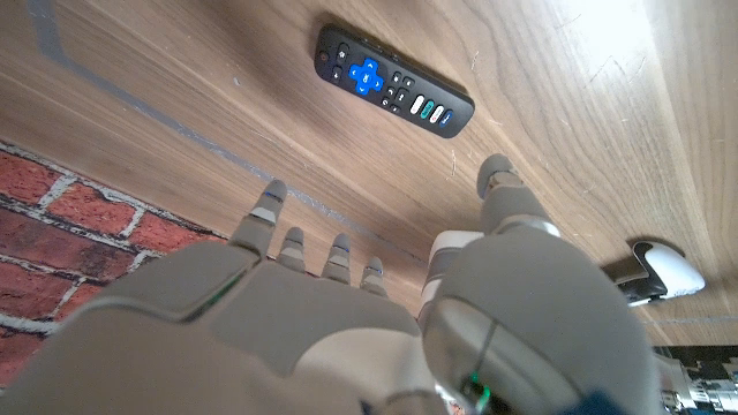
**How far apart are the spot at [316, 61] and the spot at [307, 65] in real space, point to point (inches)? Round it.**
1 inch

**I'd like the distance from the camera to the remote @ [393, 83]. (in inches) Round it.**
8 inches

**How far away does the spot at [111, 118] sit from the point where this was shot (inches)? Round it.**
12 inches

